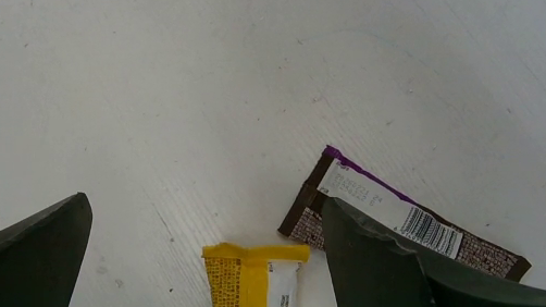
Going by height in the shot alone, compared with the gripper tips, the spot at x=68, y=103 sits higher.
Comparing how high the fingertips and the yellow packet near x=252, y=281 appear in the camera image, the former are higher.
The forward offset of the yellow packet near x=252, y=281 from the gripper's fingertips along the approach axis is 2.0 cm.
